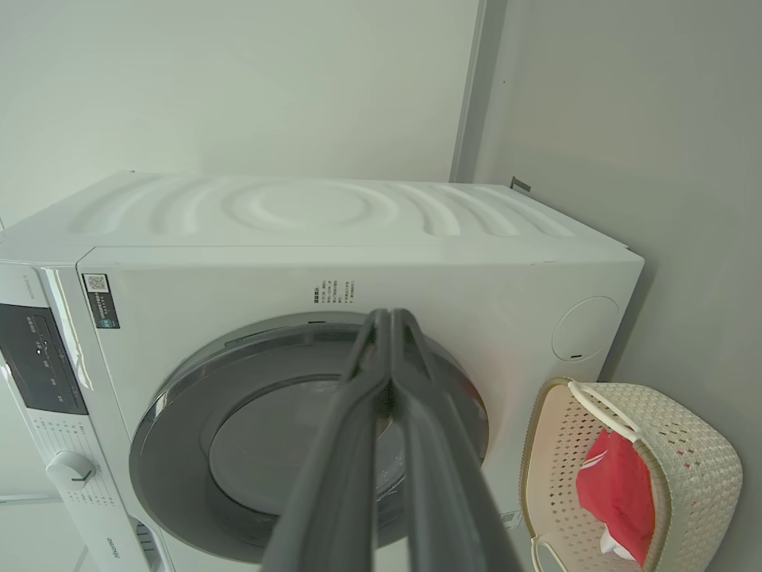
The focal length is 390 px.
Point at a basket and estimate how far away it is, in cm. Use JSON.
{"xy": [688, 454], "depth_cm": 39.6}
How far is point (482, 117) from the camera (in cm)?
93.4
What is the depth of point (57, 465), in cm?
49.2
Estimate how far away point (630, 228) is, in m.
0.561
